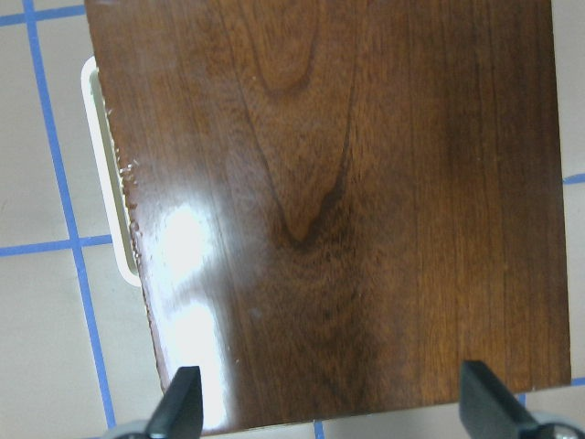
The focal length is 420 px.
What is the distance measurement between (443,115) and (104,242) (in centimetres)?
38.2

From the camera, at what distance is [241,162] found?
0.25 m

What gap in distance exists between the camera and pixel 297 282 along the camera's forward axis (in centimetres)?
25.9

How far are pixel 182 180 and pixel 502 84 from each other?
0.635ft

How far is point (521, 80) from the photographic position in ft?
0.80

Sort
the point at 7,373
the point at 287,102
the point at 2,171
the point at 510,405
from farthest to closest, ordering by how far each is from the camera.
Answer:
the point at 7,373
the point at 2,171
the point at 287,102
the point at 510,405

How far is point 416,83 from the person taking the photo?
0.802ft

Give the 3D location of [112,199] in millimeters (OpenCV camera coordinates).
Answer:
(-132, -16, 306)

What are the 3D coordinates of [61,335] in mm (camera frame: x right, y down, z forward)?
(-267, 131, 485)

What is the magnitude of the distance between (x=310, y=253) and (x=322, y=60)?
11.3cm

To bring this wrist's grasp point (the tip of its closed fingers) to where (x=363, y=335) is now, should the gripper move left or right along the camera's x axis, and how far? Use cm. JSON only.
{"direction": "right", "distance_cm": 3.0}

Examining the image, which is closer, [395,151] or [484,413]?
[484,413]

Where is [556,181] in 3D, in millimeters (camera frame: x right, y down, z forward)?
(155, -24, 251)

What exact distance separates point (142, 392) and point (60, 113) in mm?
326

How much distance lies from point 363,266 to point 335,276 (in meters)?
0.02

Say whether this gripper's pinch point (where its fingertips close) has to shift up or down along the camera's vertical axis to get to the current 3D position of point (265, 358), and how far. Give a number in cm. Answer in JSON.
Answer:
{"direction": "down", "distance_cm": 2.8}

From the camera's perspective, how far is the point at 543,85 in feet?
0.80

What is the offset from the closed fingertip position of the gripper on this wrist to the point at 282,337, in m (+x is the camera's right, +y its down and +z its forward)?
(-0.020, 0.015, 0.104)

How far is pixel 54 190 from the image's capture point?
46.2cm

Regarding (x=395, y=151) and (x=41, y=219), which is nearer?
(x=395, y=151)

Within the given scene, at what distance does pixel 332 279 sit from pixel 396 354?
0.209 ft

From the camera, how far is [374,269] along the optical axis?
259mm

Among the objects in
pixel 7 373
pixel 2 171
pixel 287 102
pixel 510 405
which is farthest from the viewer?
pixel 7 373

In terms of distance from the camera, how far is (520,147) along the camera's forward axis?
0.816 ft

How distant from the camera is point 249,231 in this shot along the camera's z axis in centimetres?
25.4

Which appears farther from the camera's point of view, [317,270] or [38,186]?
[38,186]

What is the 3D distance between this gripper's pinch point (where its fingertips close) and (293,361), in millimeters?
112
